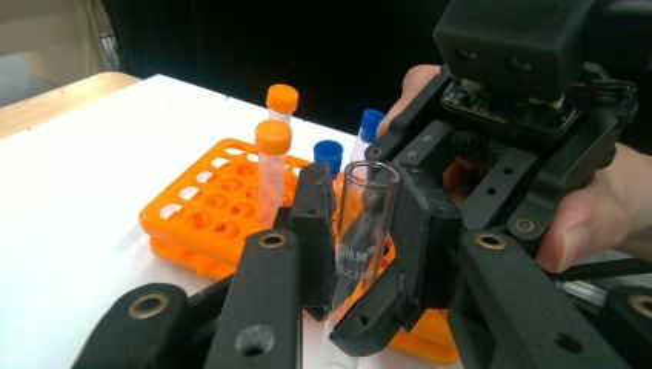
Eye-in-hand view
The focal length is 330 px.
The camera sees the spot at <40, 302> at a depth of 22.6 cm.
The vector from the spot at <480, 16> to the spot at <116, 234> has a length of 29.8 cm.
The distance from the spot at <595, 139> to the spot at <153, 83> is 52.4 cm.
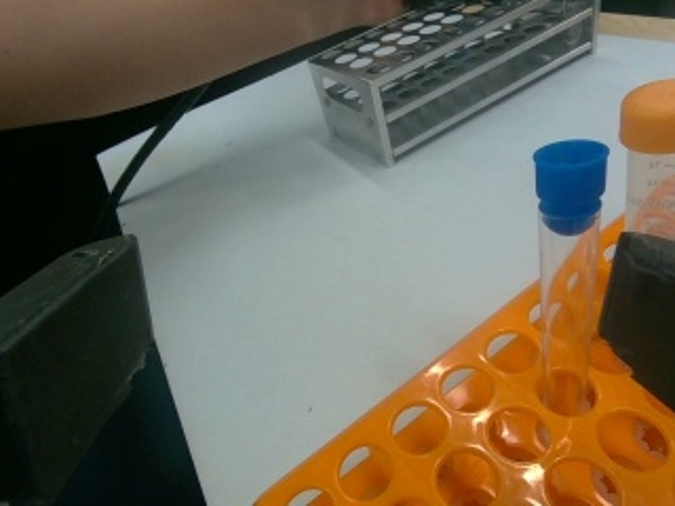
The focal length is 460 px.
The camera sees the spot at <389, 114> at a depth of 34.8 cm.
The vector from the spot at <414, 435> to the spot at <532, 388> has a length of 5.1 cm.
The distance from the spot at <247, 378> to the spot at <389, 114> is 21.7 cm.
